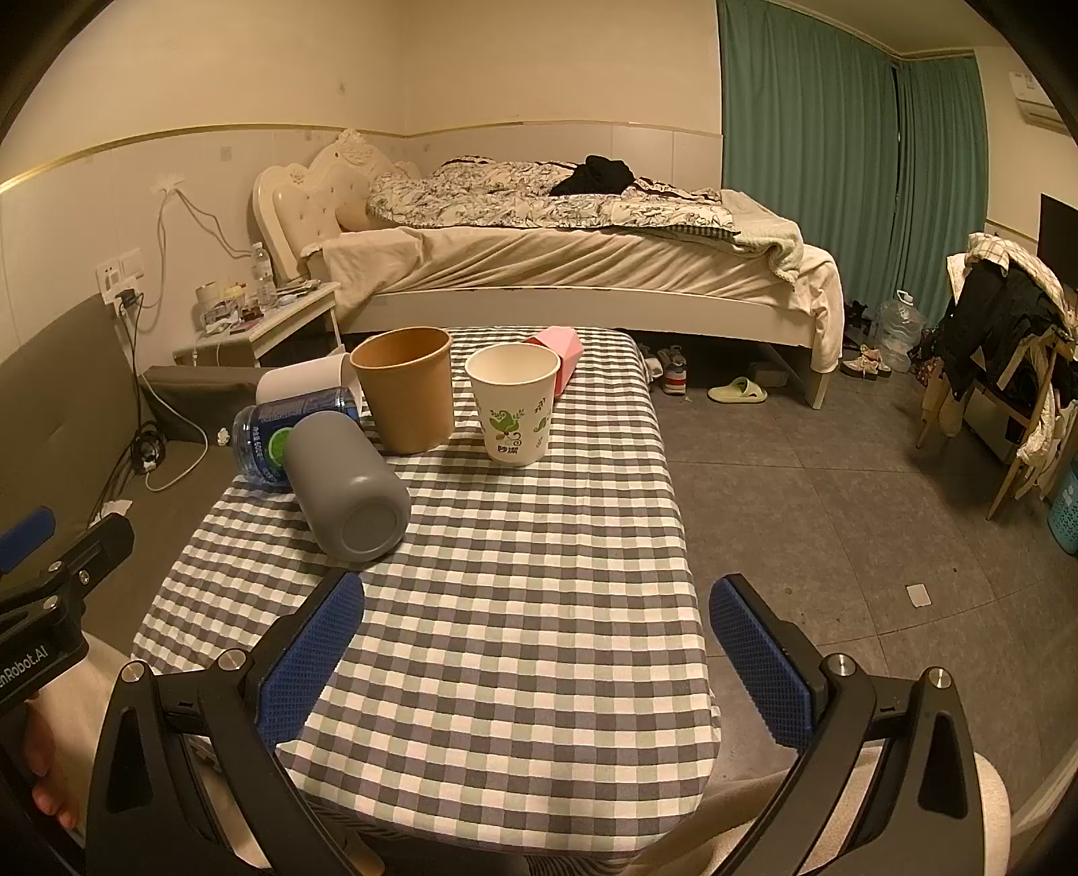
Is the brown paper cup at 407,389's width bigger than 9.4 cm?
No.
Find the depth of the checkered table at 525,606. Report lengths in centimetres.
Approx. 23.0 cm.
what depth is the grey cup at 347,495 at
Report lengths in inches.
Approx. 8.8 in.
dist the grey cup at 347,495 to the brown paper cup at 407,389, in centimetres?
Approx. 11.5 cm.
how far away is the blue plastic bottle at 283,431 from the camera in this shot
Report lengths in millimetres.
Approx. 288 mm.
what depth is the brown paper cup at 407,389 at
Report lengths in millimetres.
Approx. 311 mm.
